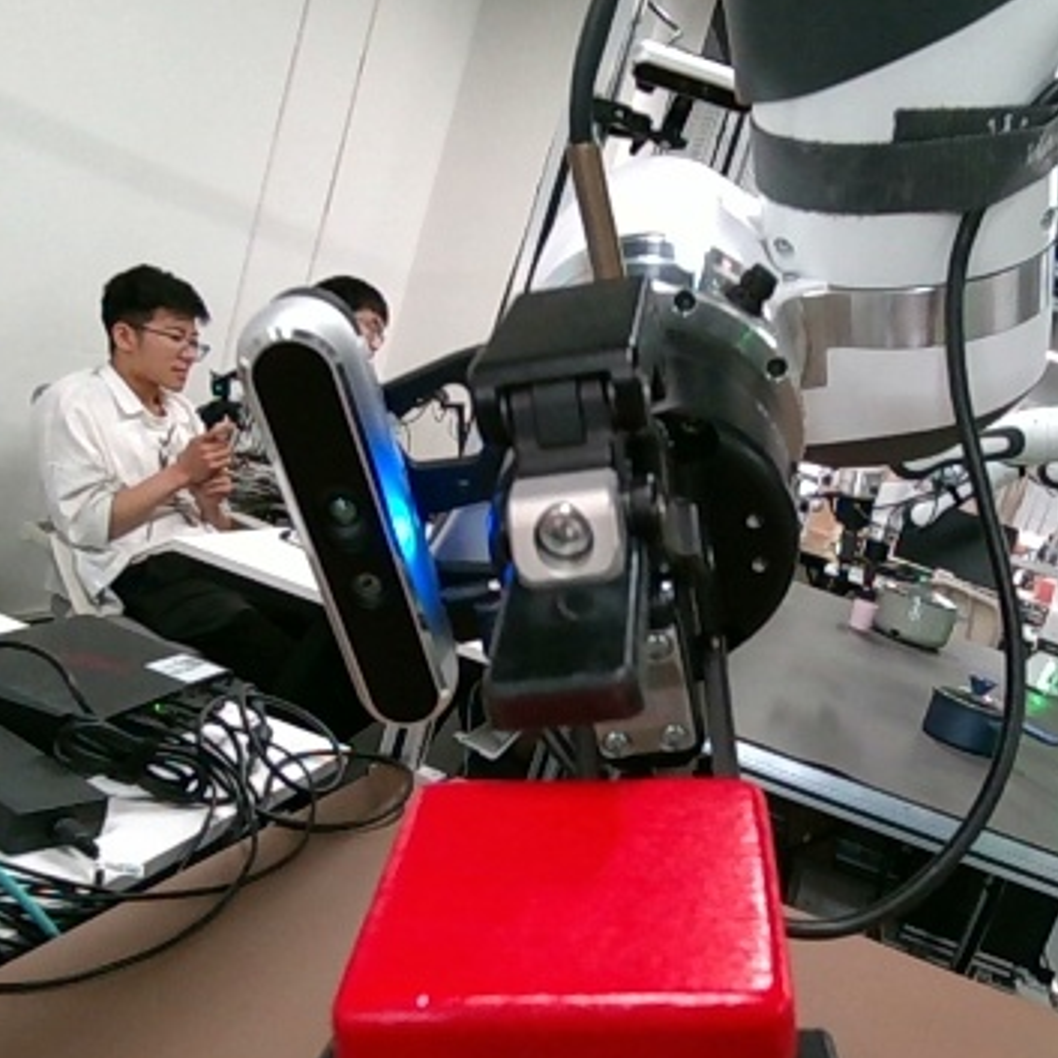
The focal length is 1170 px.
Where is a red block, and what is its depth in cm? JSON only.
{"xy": [567, 1026], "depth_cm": 11.9}
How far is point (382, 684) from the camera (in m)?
0.28
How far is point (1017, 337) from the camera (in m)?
0.36
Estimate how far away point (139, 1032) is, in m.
0.70
